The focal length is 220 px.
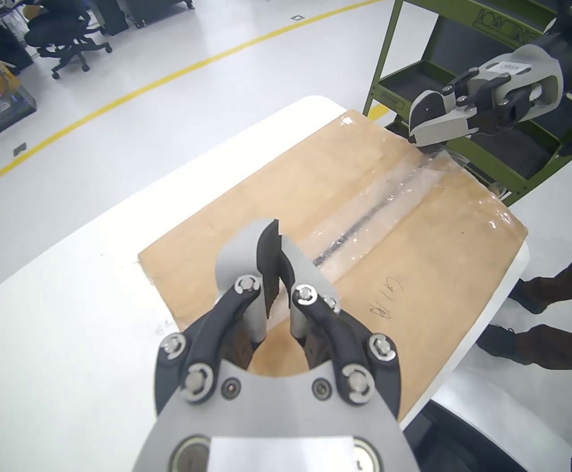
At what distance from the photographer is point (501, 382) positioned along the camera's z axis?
726mm

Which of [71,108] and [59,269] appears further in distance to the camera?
[71,108]

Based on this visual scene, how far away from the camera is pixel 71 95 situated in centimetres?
173.0

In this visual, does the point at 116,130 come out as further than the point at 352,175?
Yes

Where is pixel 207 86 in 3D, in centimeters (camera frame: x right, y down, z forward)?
(-56.3, -120.1, 163.7)

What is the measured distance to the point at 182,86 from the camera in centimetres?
166.1

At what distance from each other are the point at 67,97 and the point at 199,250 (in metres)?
2.681

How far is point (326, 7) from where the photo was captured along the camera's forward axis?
2224 millimetres

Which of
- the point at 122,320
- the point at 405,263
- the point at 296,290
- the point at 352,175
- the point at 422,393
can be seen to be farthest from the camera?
the point at 122,320

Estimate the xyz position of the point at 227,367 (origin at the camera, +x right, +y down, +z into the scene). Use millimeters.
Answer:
(-16, 40, 65)

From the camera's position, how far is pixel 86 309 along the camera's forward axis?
0.342 metres

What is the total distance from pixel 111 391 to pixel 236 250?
1.205 feet

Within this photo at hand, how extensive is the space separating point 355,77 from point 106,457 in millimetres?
2239

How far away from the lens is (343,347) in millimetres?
68

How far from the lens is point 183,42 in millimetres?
2011

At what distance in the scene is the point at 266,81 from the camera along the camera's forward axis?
5.343ft

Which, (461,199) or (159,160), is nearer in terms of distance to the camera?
(461,199)

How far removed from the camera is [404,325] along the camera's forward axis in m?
0.164

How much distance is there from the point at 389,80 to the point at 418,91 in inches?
4.96

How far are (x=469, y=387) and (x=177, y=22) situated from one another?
3756mm

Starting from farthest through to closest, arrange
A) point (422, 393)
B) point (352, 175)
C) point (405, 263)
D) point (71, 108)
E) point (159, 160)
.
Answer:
point (71, 108) > point (159, 160) > point (352, 175) > point (405, 263) > point (422, 393)

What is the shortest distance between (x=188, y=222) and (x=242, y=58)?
223.9 centimetres

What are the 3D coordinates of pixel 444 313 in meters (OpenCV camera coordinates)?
(0.135, 0.061, 0.166)
